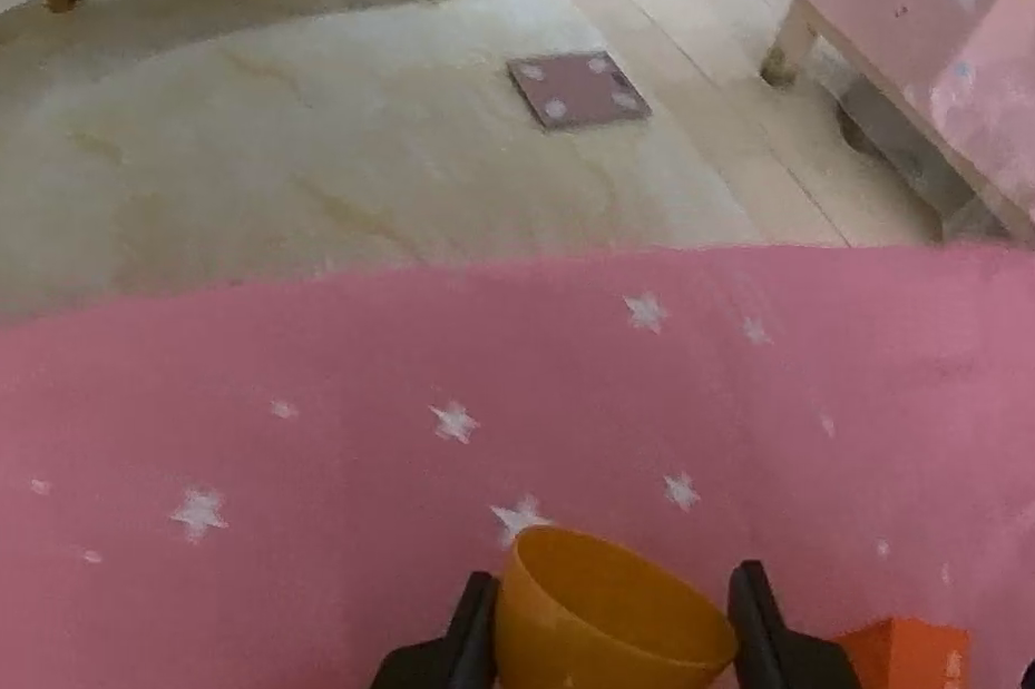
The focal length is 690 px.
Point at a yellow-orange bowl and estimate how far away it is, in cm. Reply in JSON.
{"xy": [608, 652], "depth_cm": 9.3}
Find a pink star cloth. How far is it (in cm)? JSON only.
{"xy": [164, 461], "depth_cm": 13.6}
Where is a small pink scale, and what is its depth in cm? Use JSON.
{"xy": [577, 90], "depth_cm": 139.4}
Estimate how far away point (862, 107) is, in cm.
144.1
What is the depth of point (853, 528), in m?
0.17
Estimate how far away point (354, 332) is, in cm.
16.3
